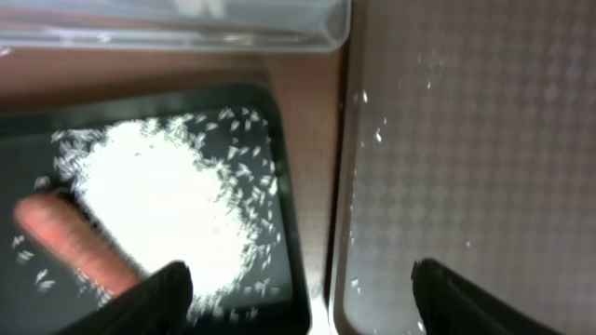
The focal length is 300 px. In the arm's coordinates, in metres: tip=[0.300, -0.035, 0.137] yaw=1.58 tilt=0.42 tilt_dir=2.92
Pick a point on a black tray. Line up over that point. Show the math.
Black tray: at (35, 313)
Where the gripper would land: (280, 201)
Error right in the image ≈ -0.186 m
Error up in the image ≈ -0.086 m
Image right, in the arm's axes = (cos(yaw), sin(yaw)) = (cos(1.58), sin(1.58)) = (-0.009, 1.000)
Image up, in the arm's axes = (-sin(yaw), cos(yaw)) = (-1.000, -0.009)
Move = error right * image right + error up * image up = -0.186 * (-0.009, 1.000) + (-0.086) * (-1.000, -0.009) = (0.088, -0.185) m
Goal = tip + move = (0.300, -0.035) + (0.088, -0.185) = (0.388, -0.220) m
Length of the move = sqrt(0.088^2 + (-0.185)^2) = 0.205 m
Lined up before moving (within 0.02 m)? 0.205 >= 0.02, so no
